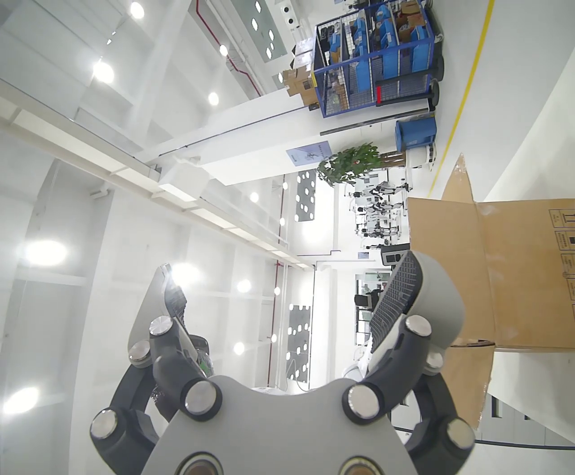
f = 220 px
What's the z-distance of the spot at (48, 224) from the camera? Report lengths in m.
about 4.75 meters

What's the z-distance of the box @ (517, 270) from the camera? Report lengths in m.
about 0.31 meters

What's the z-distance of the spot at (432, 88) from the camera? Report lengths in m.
about 2.96 meters

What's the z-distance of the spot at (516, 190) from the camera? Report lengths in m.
about 0.50 meters

